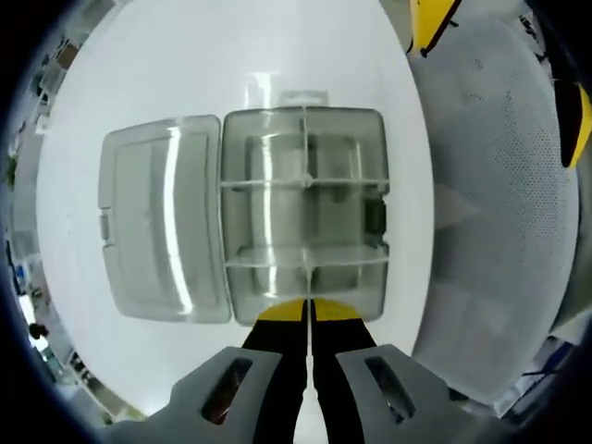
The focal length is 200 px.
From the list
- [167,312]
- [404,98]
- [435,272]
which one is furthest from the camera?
[435,272]

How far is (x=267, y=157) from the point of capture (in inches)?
6.64

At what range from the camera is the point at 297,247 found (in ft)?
0.574

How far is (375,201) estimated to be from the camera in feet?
0.452

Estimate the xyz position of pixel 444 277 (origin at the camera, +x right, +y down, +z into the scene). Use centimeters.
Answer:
(17.0, 7.7, 18.6)

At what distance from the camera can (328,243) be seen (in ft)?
0.576

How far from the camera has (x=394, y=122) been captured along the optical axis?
6.77 inches

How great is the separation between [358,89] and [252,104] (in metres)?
0.110

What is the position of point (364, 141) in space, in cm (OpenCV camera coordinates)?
(5.7, -7.1, 17.2)

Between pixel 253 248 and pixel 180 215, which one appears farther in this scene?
pixel 253 248

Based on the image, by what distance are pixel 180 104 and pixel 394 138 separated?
0.236m

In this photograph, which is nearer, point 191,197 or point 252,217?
point 191,197

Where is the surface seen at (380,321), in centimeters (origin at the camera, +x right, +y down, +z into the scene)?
(8.5, 11.9, 18.5)

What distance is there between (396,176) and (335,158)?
0.063 m

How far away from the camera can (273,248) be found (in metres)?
0.174

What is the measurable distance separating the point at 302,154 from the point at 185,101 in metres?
0.151

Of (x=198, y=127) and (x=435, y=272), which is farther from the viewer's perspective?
(x=435, y=272)

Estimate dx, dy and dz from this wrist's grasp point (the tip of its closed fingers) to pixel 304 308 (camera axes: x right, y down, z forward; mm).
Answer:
(3, -1, -28)

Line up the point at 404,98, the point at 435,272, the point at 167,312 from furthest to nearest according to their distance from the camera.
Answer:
the point at 435,272
the point at 404,98
the point at 167,312

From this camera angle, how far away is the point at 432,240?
0.593 feet

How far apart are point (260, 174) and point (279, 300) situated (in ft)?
0.390

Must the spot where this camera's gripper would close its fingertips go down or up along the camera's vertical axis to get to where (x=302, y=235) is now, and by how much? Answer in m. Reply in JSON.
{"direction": "up", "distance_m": 0.032}

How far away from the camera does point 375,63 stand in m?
0.167

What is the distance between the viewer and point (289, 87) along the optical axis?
16.7 centimetres

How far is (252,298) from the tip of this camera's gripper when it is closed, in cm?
6.1

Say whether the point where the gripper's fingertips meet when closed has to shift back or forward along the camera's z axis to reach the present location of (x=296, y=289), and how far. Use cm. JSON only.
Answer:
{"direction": "forward", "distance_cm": 5.3}

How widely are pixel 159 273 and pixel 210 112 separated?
0.528 feet
